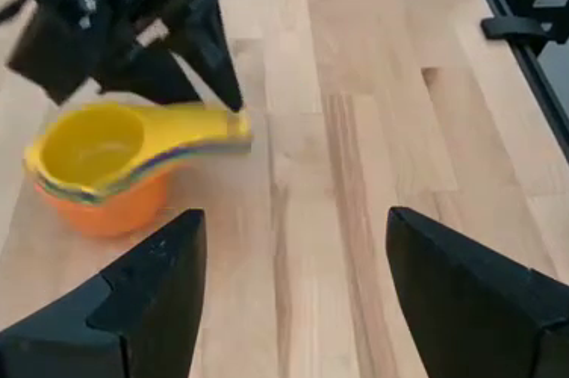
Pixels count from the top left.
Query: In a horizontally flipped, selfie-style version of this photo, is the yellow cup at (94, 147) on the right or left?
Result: Right.
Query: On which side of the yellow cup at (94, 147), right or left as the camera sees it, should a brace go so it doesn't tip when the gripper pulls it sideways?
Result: Right.
